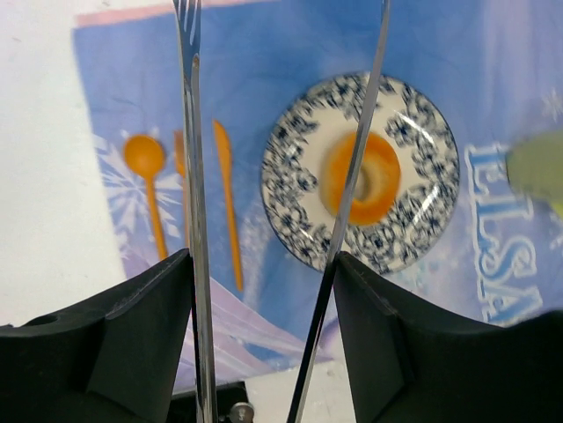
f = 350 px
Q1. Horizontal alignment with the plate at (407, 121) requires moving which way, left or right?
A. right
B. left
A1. A. right

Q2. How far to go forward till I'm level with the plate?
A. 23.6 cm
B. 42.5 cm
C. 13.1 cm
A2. A. 23.6 cm

